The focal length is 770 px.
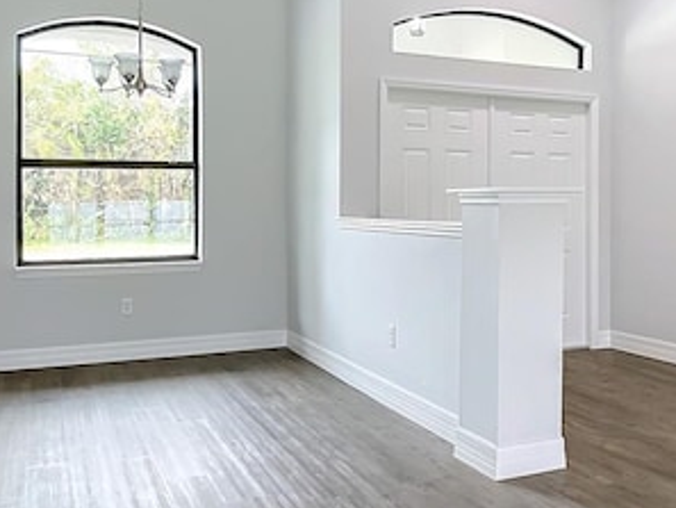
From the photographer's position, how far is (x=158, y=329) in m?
5.96

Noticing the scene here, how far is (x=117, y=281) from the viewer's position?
5849 millimetres

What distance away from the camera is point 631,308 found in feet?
18.8

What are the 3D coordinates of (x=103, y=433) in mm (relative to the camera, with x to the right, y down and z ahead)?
(-1145, 884, 4073)

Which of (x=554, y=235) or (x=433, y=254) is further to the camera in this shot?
(x=433, y=254)

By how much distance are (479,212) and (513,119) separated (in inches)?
102

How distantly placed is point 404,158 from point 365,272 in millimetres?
1020

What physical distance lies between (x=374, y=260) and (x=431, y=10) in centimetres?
192

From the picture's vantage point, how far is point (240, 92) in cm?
600

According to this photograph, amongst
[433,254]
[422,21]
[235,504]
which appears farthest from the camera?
[422,21]

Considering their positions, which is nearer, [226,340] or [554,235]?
[554,235]

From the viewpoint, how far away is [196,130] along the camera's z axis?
597 centimetres

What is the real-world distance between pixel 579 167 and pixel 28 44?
13.6ft

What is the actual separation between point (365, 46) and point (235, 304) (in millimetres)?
2261

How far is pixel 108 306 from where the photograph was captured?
5845 millimetres

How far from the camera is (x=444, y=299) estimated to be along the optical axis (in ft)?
12.3

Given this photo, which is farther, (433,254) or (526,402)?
(433,254)

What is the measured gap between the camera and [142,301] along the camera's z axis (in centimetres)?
591

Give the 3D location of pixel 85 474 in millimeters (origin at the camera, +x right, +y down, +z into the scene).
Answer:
(-1049, 925, 3483)

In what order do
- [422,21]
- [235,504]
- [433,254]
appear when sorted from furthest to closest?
[422,21] → [433,254] → [235,504]

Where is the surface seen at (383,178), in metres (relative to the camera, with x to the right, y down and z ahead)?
(0.32, -0.52, 5.23)

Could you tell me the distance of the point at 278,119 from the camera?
6.11 metres

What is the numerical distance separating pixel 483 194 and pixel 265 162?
3.13 metres
